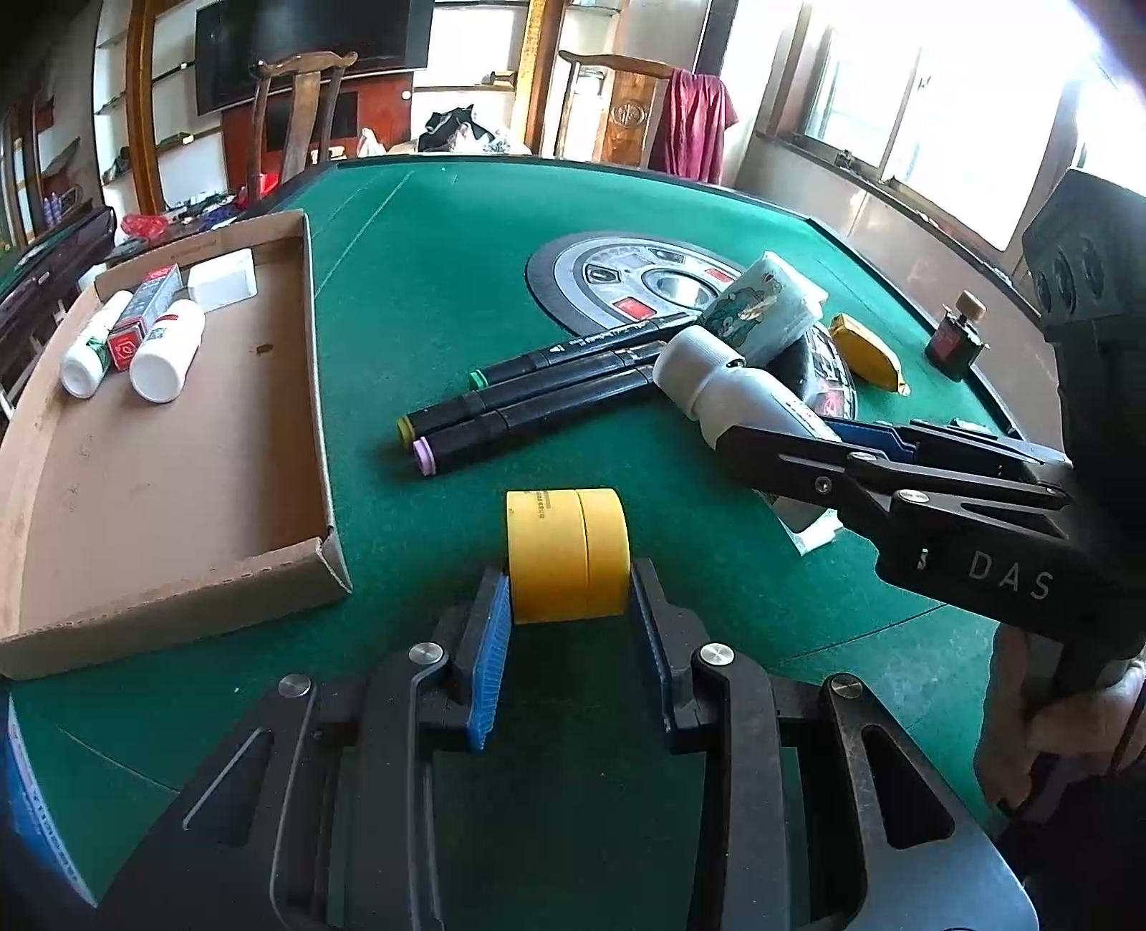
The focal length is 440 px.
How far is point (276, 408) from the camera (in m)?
0.17
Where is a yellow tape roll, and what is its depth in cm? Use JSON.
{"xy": [566, 552], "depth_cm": 11.2}
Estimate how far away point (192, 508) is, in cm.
13.1
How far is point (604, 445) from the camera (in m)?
0.19
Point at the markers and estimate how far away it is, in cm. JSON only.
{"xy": [538, 402], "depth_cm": 18.4}
